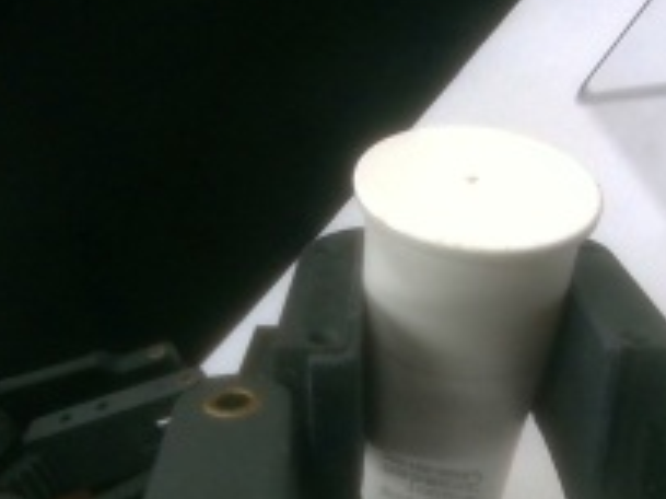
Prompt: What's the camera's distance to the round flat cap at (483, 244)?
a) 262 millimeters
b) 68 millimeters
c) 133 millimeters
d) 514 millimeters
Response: b

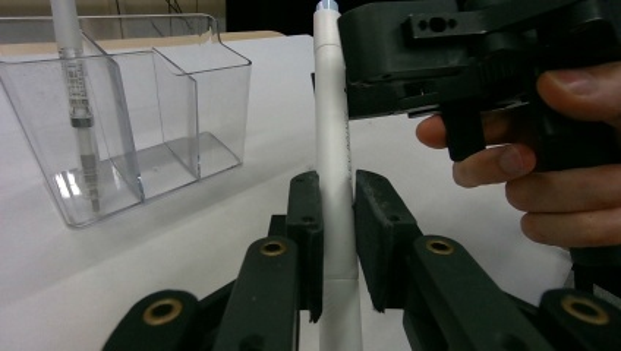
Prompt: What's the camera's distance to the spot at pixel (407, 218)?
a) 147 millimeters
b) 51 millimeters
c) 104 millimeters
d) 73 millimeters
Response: d

